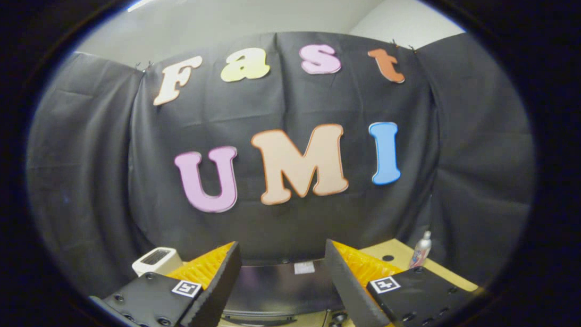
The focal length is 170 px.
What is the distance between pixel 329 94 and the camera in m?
0.65

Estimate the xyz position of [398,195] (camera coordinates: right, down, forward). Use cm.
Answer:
(49.4, 15.6, 67.4)

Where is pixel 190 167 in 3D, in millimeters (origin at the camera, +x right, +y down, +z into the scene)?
(-412, 11, 637)

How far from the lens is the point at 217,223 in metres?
0.64

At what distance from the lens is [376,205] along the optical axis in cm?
67.5

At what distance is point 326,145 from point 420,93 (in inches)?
27.08

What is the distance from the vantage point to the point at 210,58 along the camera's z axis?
65.9cm

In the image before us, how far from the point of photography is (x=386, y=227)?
679 millimetres

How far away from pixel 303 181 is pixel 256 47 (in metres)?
0.76

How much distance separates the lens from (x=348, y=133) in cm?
65.3

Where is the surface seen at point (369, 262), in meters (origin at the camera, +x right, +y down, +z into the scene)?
(0.053, 0.073, 0.088)

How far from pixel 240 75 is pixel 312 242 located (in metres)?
0.88

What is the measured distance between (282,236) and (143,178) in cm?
74.3

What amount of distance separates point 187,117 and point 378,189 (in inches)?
35.45

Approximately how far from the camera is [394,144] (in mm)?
665

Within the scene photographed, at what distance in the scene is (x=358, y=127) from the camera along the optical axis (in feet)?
2.15

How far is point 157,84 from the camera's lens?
65.4 centimetres

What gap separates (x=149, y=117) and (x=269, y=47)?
2.343 feet
